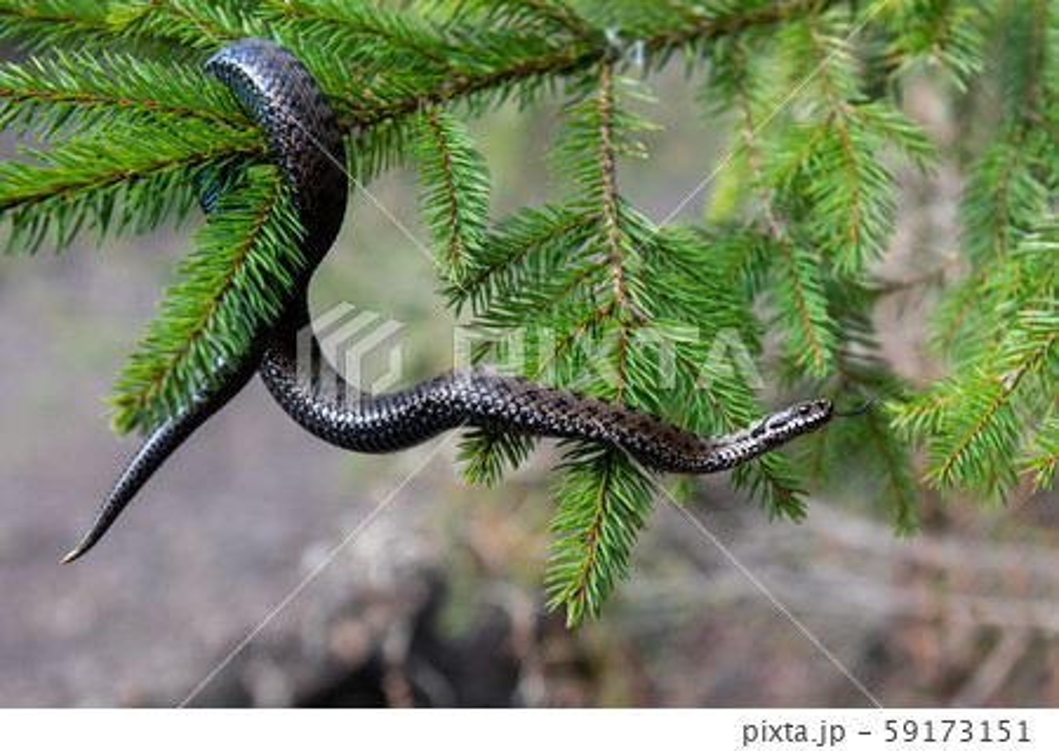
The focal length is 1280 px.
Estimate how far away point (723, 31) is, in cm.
57.2
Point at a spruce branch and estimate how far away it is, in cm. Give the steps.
Location: (215, 300)
Endpoints: (128, 429), (285, 189)
Size in the image = √((285 - 128)² + (429 - 189)²) = 287 px
Actual size ≈ 9.5 cm
Depth = focal length × actual size / size in the image = 1280 × 9.5 / 287 = 42.4 cm
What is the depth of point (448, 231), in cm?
46.0
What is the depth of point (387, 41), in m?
0.498
